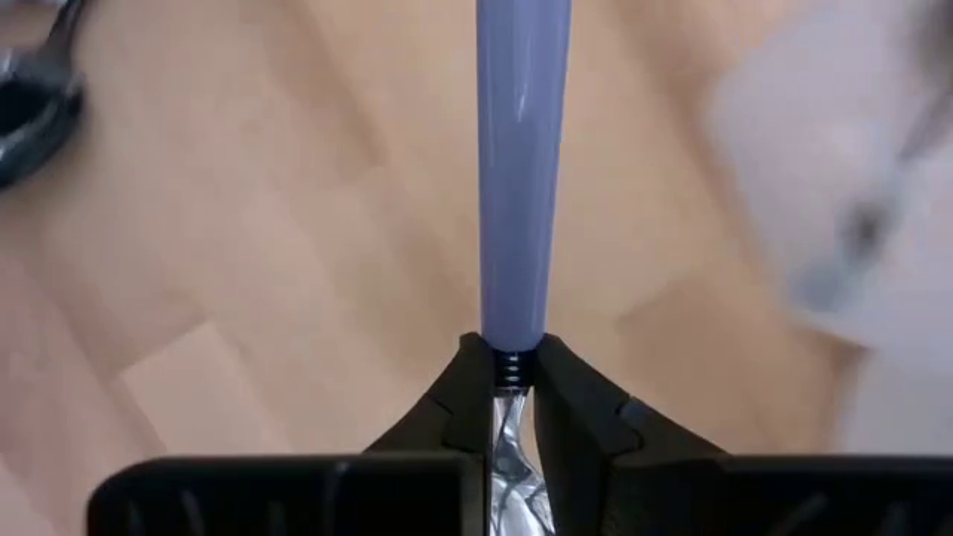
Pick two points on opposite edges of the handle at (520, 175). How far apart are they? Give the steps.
Actual size ≈ 1.3 cm
Edges: (480, 175), (556, 175)
Apparent size = 556 − 480 = 76 px
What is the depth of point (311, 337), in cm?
19.4
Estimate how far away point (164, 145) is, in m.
0.188
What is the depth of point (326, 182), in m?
0.193
